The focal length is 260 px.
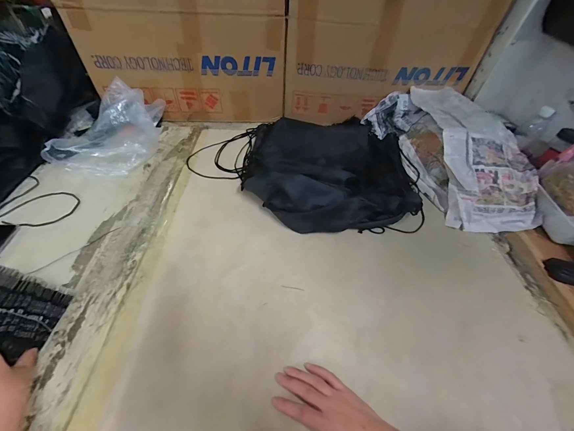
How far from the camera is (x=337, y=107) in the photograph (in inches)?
34.00

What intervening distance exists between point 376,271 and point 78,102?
1027mm

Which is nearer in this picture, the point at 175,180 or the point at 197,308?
the point at 197,308

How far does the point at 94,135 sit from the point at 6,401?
2.237 ft

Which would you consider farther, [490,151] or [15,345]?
[490,151]

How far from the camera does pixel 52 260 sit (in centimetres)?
49.9

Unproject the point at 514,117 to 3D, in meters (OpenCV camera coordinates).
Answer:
(0.631, -0.270, 0.716)

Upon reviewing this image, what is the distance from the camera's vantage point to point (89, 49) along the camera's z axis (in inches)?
27.96

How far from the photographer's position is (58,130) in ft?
2.461

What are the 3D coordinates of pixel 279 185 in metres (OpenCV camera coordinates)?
(-0.015, -0.063, 0.539)

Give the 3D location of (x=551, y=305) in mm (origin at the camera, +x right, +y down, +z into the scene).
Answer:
(488, 165, 476)

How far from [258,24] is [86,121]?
1.990ft

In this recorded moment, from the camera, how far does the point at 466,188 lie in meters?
0.603

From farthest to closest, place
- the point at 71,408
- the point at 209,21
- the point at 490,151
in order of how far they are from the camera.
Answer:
the point at 209,21
the point at 490,151
the point at 71,408

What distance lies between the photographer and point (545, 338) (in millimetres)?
438

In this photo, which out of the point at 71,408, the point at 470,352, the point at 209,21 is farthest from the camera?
the point at 209,21

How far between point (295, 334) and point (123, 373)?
264 millimetres

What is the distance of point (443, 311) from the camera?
0.477m

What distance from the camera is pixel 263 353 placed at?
413 millimetres

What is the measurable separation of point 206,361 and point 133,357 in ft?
0.363

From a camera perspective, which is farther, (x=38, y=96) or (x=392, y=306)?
(x=38, y=96)

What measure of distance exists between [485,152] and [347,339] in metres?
0.530
